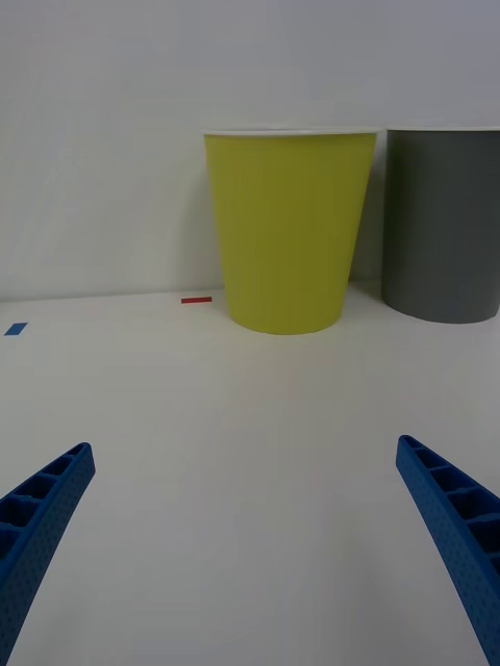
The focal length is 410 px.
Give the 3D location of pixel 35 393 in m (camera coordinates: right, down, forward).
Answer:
(-0.214, 0.059, 0.410)

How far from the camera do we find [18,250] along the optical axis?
0.59 meters

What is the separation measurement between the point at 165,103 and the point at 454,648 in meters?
0.60

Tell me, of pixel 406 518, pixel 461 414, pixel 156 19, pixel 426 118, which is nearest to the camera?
pixel 406 518

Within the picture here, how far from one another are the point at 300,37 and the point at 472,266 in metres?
0.36

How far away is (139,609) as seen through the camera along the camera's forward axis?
22.6 centimetres

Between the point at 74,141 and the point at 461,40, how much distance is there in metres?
0.53

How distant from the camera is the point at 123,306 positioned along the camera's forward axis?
23.33 inches

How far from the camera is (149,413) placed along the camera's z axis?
37.8cm

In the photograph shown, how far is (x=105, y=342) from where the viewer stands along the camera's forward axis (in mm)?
499

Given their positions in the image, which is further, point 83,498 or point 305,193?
point 305,193

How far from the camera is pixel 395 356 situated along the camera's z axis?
0.46m

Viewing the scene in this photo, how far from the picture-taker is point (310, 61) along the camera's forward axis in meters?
0.53

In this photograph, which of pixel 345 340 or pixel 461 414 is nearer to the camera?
pixel 461 414

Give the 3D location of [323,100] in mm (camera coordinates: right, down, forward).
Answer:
(101, -317, 548)

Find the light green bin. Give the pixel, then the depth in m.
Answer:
(286, 230), 0.438 m

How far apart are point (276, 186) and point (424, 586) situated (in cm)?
35.1

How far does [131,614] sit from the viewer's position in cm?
22.4
